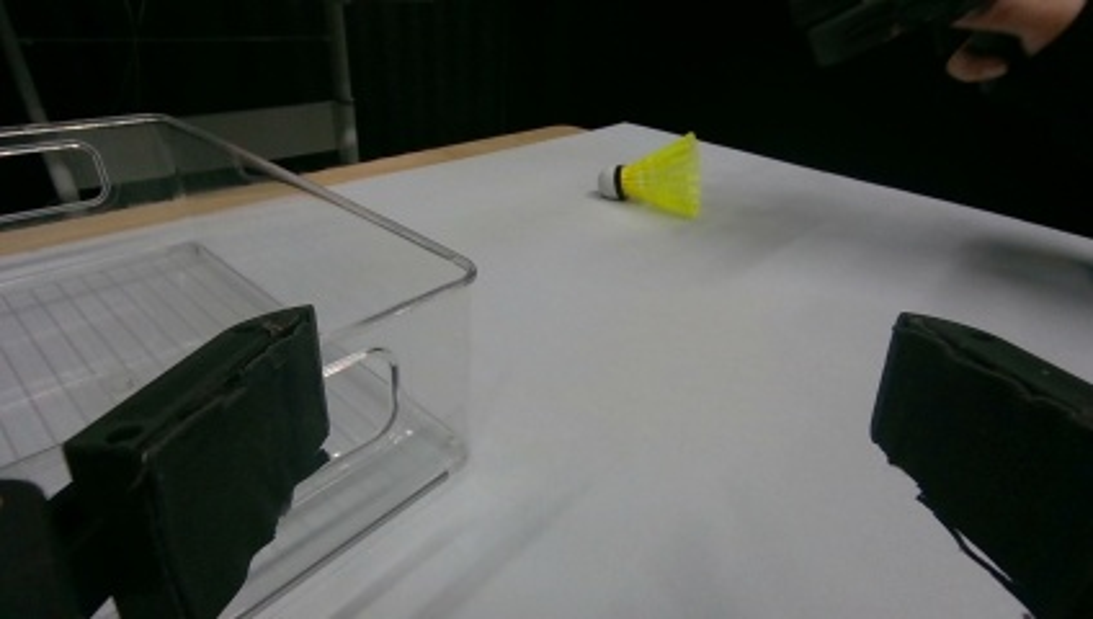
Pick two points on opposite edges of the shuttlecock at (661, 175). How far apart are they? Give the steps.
Physical size ≈ 8.2 cm
Edges: (599, 175), (699, 175)
Apparent size = 699 - 599 = 100 px
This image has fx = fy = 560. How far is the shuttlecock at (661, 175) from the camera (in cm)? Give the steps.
Distance from the camera = focal length · physical size / apparent size = 560 · 8.2 / 100 = 45.9 cm
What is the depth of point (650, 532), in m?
0.188
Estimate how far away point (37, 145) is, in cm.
28.7
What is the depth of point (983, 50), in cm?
35.1
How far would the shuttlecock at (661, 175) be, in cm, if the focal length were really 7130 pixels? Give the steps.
Distance from the camera = focal length · physical size / apparent size = 7130 · 8.2 / 100 = 584.7 cm
